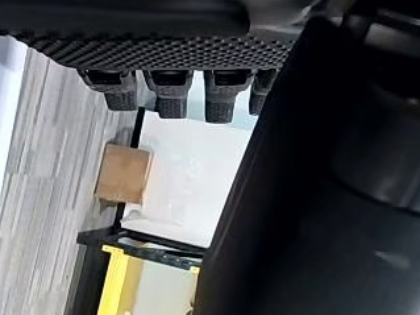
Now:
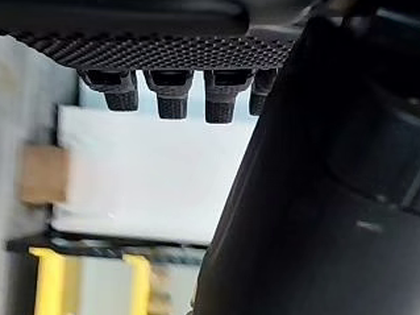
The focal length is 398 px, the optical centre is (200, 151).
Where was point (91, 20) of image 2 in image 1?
on the gripper
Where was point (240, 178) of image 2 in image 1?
on the gripper
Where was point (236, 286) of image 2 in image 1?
on the gripper
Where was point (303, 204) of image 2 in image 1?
on the gripper
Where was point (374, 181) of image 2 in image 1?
on the gripper
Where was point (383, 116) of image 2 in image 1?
on the gripper
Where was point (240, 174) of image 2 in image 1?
on the gripper
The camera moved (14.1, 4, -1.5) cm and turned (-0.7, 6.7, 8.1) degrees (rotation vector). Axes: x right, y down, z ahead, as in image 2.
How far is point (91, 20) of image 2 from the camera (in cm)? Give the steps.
Match in image 1: it moves with the camera, so can't triangulate
Depth by eye ≈ 6.4 cm
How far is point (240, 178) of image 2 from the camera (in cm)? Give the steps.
Match in image 1: it moves with the camera, so can't triangulate
Depth by eye ≈ 7.5 cm
